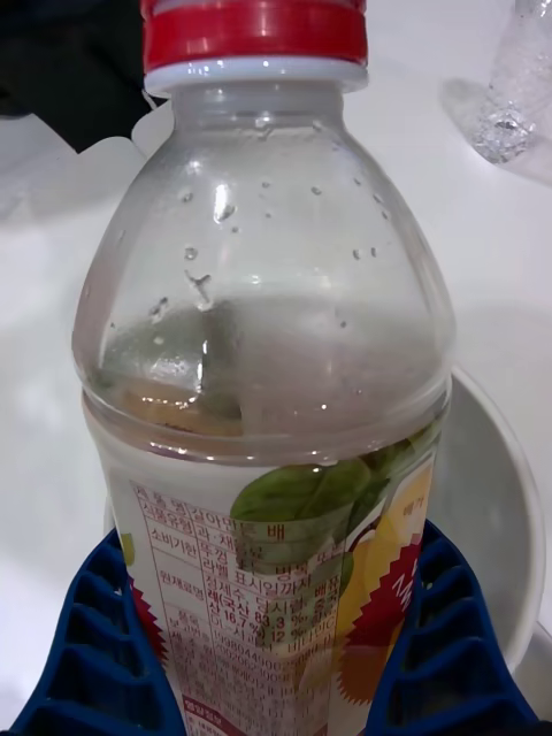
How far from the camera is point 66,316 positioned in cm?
54.5

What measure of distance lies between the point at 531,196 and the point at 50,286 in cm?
59.2

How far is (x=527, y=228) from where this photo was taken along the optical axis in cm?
50.7

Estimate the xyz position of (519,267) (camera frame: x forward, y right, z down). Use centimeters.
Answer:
(49.1, 27.2, -11.4)

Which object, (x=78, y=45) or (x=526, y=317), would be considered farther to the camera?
(x=78, y=45)

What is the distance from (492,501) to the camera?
227 mm

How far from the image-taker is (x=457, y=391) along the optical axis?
233 millimetres

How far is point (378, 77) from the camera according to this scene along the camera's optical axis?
2.041 feet

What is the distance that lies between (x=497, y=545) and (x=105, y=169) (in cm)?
64.1

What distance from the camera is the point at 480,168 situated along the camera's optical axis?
0.545m

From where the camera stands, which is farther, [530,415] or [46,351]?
[46,351]

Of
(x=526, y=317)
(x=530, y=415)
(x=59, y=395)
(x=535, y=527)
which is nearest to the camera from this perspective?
(x=535, y=527)

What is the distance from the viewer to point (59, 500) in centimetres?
46.7

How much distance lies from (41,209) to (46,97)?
0.637ft

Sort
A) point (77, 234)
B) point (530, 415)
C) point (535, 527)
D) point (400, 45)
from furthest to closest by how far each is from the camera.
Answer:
1. point (400, 45)
2. point (77, 234)
3. point (530, 415)
4. point (535, 527)

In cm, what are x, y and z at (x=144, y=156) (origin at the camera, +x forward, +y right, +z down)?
(62.1, -17.6, -29.7)

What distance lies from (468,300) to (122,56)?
0.596 metres

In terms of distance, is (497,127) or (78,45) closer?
(497,127)

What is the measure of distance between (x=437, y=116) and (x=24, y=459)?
0.655 meters

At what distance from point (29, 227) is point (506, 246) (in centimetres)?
60.1

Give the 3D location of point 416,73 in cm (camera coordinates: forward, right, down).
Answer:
(62.0, 20.2, -41.5)

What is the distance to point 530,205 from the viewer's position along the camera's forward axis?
51.8 cm

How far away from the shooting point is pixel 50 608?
43.1cm
